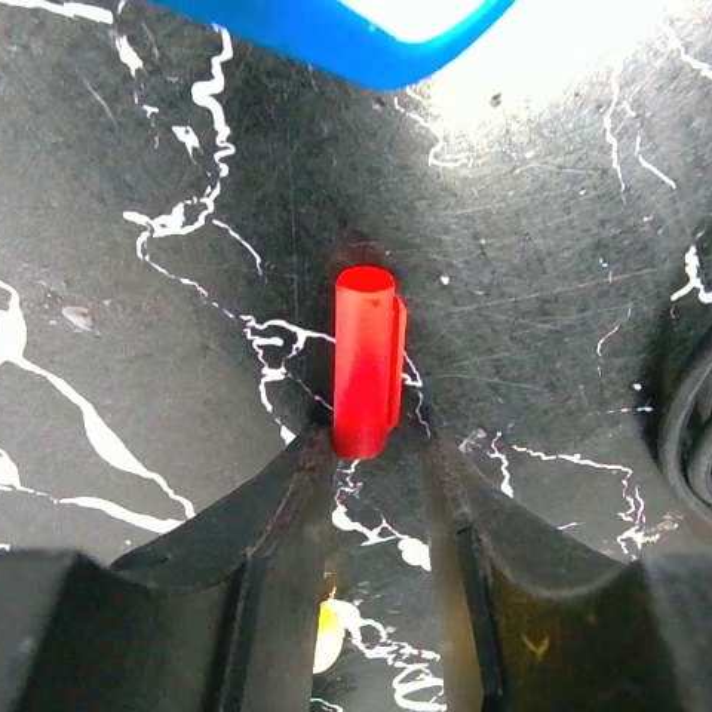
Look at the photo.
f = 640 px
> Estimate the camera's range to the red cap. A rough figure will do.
The depth is 12 cm.
